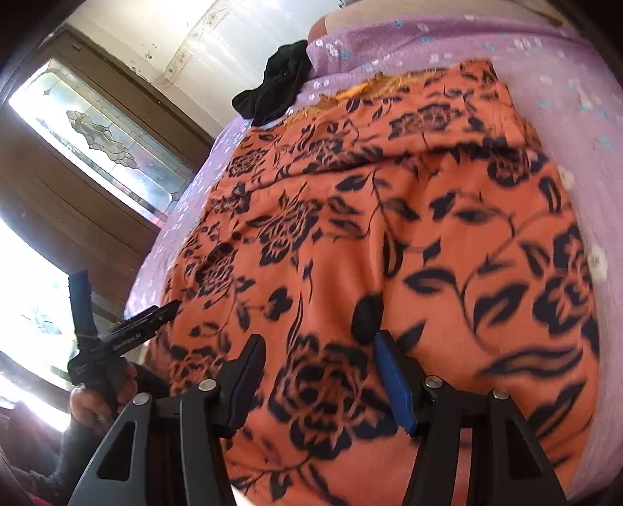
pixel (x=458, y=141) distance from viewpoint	13 cm.
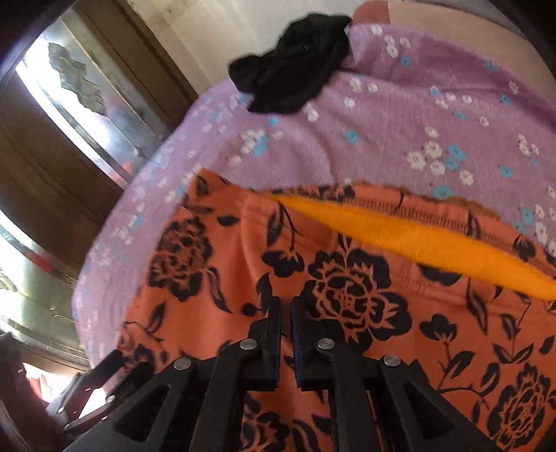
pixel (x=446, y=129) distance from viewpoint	19 cm.
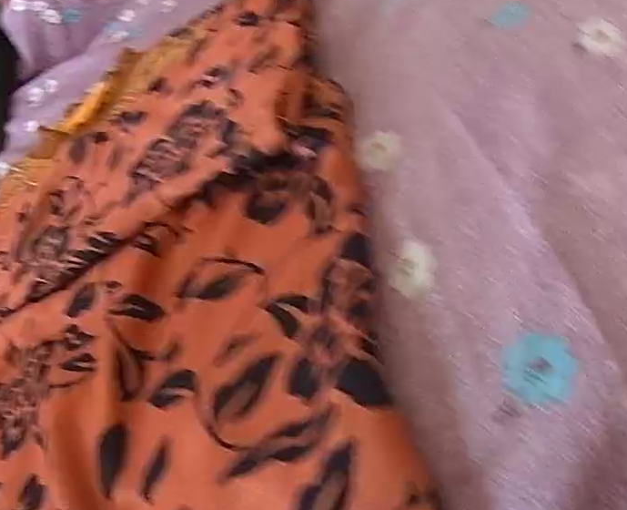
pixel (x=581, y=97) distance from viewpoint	20 cm.
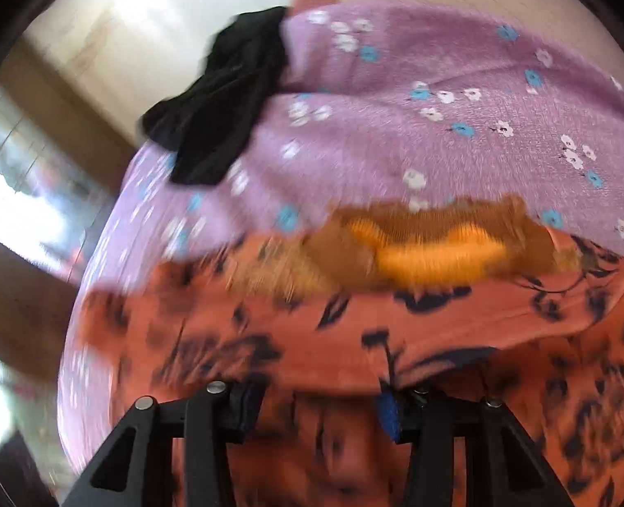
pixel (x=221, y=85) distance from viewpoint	30 cm.
